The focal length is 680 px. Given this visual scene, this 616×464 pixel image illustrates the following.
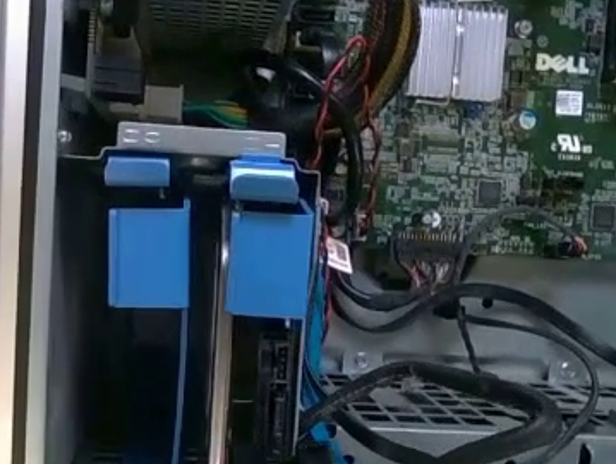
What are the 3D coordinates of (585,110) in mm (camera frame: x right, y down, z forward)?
(132, -57, 345)

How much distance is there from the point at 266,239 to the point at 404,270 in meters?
0.167

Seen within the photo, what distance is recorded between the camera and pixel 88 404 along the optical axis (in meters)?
0.259

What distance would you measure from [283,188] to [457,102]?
0.613ft

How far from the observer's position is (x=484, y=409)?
0.288 meters

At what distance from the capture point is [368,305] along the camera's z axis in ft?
1.058

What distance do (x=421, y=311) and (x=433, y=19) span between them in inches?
5.34

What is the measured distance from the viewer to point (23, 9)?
320 mm

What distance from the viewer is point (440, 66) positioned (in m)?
0.325

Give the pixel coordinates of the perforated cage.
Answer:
(500, 420)

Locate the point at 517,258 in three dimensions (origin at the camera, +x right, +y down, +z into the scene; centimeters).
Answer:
(10.2, 1.4, 34.9)

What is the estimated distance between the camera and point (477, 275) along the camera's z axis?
13.59 inches

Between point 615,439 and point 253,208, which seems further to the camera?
point 615,439

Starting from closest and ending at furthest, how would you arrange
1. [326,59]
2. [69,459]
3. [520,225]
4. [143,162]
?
1. [143,162]
2. [69,459]
3. [326,59]
4. [520,225]

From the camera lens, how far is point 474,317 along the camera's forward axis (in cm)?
34.6

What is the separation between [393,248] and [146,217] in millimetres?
172

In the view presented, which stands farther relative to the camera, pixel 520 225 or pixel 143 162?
pixel 520 225

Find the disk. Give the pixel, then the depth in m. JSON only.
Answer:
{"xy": [275, 385], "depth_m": 0.178}

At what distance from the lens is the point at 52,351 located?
0.172 meters
